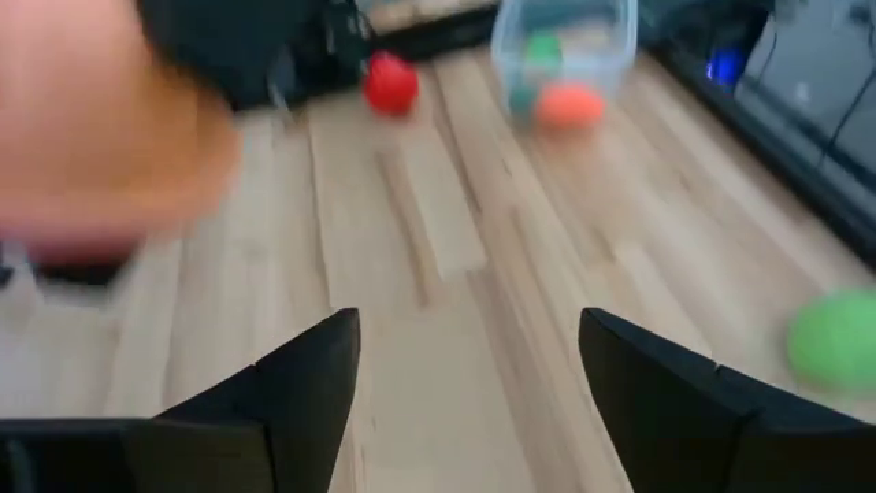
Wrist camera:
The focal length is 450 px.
Input: Which way, and how far, should the hand shift sideways to be centered on the orange ball at <570, 104> (mm)?
Output: It comes to 115 mm right.
Input: How far are the tips of the gripper jaws from the light green ball at <831, 336> (mm)?
Output: About 273 mm.
Input: What is the projected distance from the fingertips to the orange ball at <570, 104> along the approach direction (mm)?
Output: About 339 mm along the axis.
